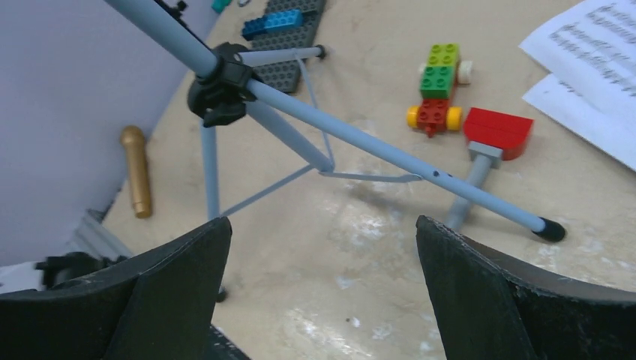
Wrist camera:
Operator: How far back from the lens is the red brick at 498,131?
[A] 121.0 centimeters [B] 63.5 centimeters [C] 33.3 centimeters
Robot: [C]
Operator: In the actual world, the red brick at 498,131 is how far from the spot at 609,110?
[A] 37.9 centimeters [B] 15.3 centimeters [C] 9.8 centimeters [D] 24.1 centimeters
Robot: [C]
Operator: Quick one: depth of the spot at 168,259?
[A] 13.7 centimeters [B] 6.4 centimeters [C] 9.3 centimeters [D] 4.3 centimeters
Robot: [C]
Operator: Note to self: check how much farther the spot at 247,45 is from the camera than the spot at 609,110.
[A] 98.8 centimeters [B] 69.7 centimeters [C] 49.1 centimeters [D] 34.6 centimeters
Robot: [D]
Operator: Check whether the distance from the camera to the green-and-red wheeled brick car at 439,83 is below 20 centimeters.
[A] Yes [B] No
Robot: [B]
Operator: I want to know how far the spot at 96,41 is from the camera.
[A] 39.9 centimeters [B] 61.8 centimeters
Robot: [B]
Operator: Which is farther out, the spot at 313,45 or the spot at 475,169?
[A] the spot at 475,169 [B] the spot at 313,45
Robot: [B]
